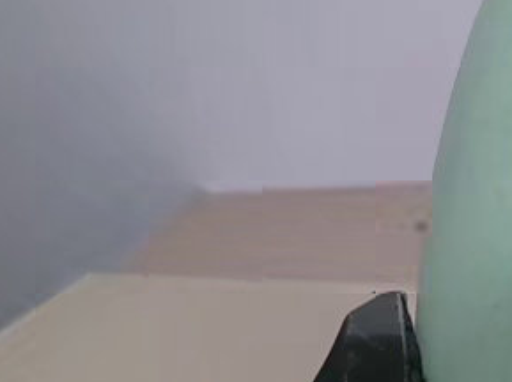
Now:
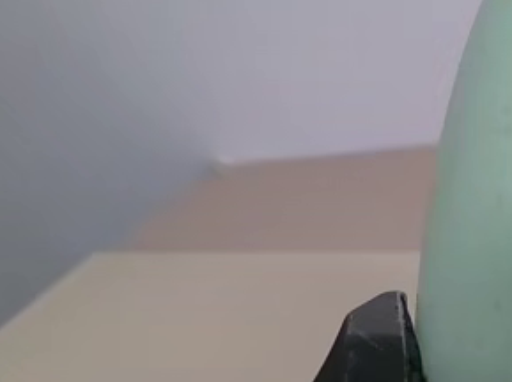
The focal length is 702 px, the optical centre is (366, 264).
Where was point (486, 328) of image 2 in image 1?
moved
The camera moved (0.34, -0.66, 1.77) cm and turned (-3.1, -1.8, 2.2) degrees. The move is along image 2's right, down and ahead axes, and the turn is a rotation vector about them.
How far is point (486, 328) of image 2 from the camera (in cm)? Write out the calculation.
Match in image 1: it moved, so can't triangulate
Depth by eye ≈ 6.5 cm
